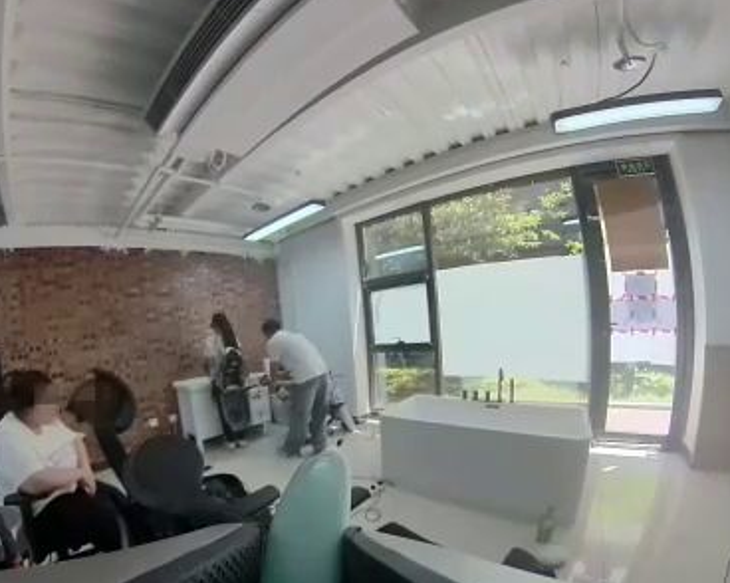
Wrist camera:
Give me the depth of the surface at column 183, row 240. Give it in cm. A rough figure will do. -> 547 cm.
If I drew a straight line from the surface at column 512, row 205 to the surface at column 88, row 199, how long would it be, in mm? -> 6776 mm.
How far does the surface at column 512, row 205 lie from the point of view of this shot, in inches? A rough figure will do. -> 199 in.
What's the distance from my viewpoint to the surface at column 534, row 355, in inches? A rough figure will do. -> 185 in.
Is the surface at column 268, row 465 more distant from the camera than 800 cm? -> No.
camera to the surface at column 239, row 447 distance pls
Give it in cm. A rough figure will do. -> 446 cm.
